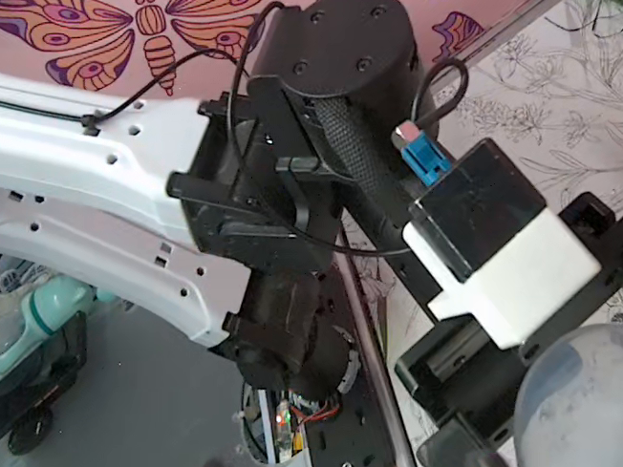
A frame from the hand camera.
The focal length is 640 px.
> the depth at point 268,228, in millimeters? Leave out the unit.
316
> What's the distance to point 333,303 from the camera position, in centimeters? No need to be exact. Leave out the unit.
65
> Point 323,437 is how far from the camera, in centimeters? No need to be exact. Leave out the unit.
58
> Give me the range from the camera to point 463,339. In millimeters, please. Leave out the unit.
245
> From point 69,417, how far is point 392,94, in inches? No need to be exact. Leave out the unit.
28
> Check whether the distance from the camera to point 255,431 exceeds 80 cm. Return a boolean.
False
